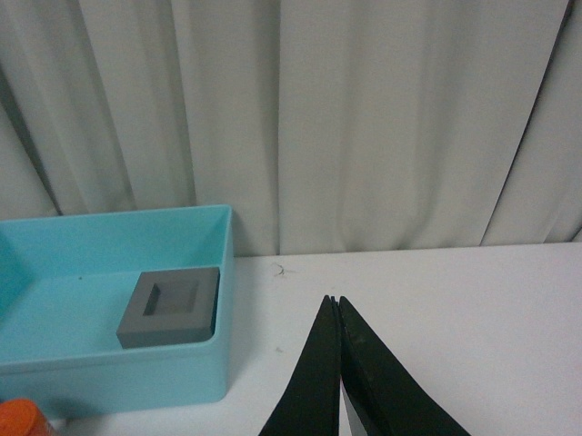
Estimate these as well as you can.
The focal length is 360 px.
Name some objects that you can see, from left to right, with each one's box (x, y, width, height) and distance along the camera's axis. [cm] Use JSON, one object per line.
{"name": "light blue plastic bin", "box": [0, 205, 234, 213], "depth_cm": 52.6}
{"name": "white curtain", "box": [0, 0, 582, 254], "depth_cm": 43.7}
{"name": "gray rectangular block", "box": [116, 267, 103, 81], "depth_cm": 38.5}

